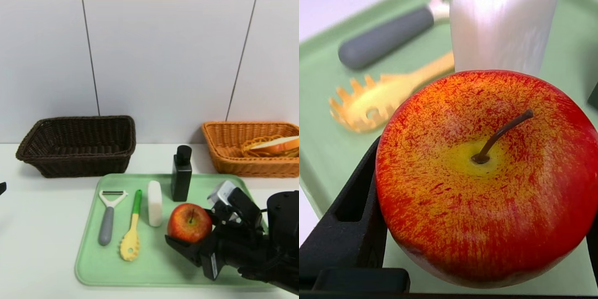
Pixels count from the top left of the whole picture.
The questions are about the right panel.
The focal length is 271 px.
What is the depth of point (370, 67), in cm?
22.1
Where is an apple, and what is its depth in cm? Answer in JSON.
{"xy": [489, 178], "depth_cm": 8.0}
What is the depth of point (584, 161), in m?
0.080
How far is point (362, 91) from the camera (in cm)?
19.6
